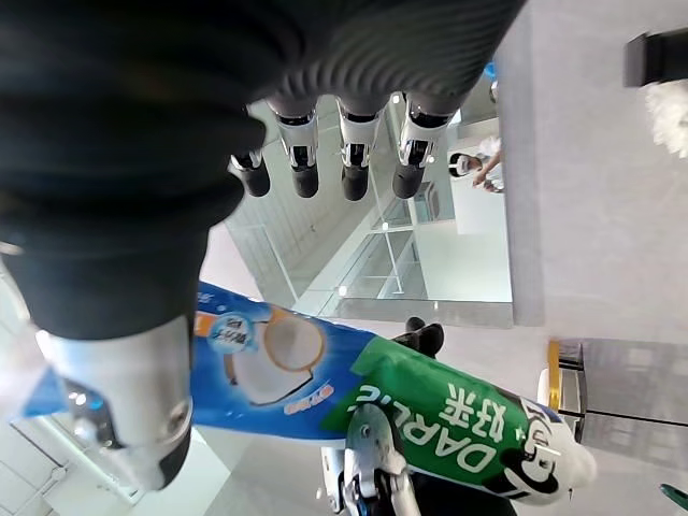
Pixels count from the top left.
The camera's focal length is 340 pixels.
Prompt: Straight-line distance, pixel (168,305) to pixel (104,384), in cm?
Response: 1.9 cm.

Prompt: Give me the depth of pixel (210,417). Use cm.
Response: 12.5 cm.

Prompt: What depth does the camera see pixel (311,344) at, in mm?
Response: 147 mm.

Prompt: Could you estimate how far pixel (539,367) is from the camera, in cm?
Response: 65.3 cm.

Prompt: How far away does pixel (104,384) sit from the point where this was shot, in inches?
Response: 2.6 in.

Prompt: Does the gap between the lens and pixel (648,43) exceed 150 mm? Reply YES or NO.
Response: YES.

